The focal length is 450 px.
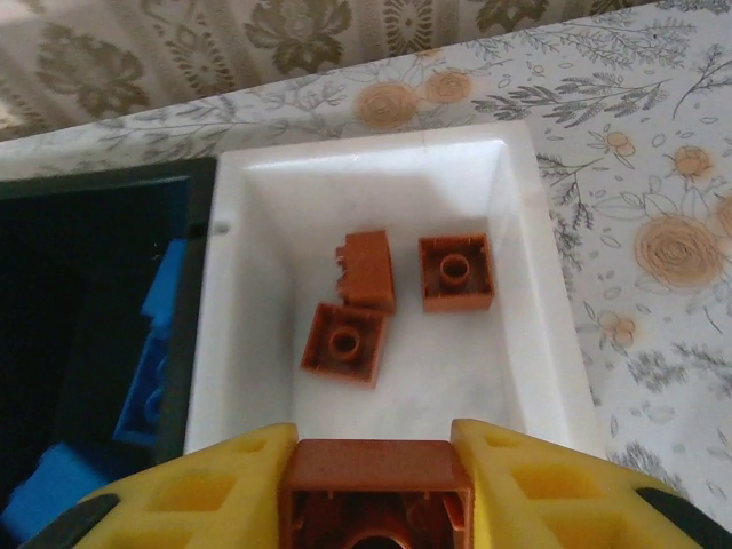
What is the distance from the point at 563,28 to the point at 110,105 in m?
0.32

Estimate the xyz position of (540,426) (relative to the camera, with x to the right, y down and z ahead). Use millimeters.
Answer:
(57, 51, 149)

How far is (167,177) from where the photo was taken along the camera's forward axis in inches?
7.02

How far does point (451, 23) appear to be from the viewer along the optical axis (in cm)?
29.9

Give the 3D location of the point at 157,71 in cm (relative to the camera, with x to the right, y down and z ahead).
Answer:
(-14.3, -13.7, 29.8)

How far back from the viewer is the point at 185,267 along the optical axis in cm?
16.0

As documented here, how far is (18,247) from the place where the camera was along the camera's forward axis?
0.673 feet

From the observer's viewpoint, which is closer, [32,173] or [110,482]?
[110,482]

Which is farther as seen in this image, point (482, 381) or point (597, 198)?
point (597, 198)

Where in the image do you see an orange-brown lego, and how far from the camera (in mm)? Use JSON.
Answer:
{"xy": [375, 477], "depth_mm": 77}

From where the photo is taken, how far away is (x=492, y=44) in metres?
0.29

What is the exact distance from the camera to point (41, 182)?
187 millimetres

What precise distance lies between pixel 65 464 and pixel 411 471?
0.17 metres

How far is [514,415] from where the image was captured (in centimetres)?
18.8

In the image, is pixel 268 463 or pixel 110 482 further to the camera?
pixel 110 482

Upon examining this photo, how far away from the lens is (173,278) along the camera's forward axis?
208 millimetres

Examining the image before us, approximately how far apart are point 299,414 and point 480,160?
138 mm

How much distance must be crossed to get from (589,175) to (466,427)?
0.671 ft
